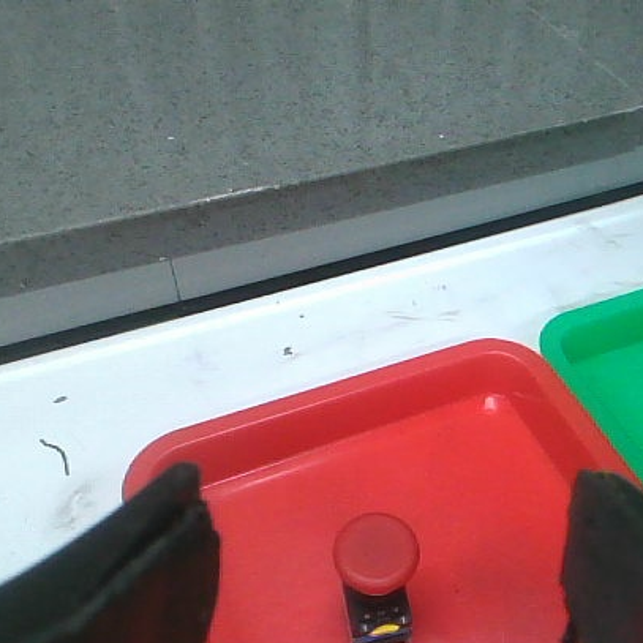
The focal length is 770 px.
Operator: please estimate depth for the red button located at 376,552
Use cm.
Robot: It's 34.2 cm away.
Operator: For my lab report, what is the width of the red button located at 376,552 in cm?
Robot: Just about 3.7 cm.
